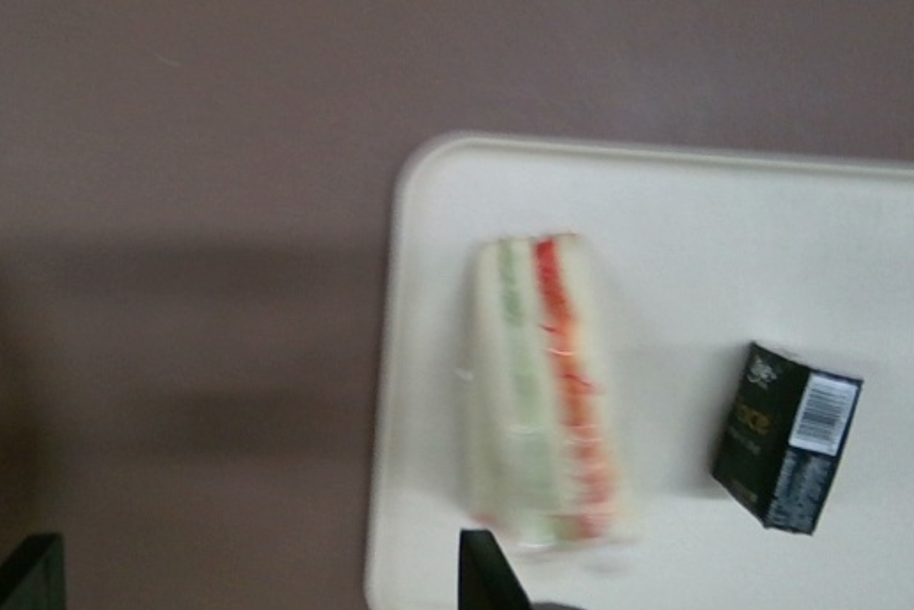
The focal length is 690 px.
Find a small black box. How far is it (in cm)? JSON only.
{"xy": [787, 439], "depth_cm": 29.2}
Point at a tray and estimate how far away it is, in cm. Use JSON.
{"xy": [708, 211], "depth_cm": 33.5}
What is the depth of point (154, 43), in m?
0.347
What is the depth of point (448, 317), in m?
0.349
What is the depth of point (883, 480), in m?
0.342
